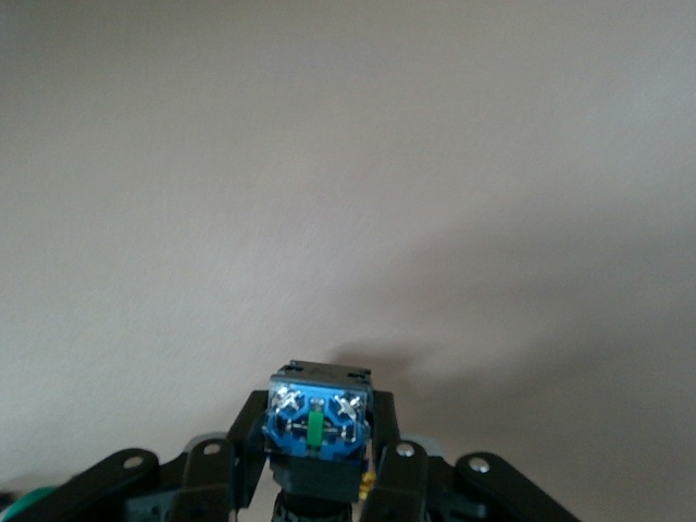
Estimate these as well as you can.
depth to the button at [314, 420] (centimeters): 13
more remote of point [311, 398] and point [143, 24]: point [143, 24]
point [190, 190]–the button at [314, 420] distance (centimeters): 13
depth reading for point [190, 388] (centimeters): 20
